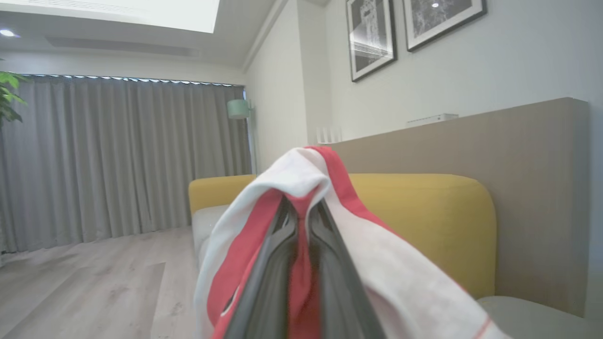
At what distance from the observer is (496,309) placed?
21.50 inches

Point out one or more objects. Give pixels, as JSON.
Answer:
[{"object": "red-and-white garment", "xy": [287, 172]}]

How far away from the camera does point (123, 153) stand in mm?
2889

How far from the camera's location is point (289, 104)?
2.202 metres

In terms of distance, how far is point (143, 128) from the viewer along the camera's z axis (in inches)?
117.76

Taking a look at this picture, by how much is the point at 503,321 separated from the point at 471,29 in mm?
1204

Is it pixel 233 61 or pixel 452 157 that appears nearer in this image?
pixel 452 157

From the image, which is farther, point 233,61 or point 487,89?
point 233,61

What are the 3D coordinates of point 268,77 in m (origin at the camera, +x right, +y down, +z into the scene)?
(-0.382, -1.170, 2.626)

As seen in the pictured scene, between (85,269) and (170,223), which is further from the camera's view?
(170,223)

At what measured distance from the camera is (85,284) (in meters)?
1.583

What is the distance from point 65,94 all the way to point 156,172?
136.0cm

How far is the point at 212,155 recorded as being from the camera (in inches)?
133.60

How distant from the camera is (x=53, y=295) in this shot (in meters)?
1.428

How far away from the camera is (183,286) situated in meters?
1.500

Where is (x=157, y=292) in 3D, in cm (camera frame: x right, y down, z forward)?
(-92.4, 71.8, 144.1)

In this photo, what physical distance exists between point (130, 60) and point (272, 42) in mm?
1939

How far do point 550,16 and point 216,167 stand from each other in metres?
3.451
